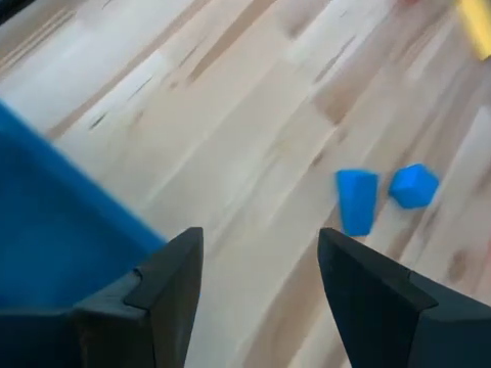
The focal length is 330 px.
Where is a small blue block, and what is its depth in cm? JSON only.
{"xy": [414, 183], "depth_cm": 31.8}
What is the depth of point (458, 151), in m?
0.382
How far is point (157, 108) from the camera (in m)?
0.292
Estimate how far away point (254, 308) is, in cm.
28.5
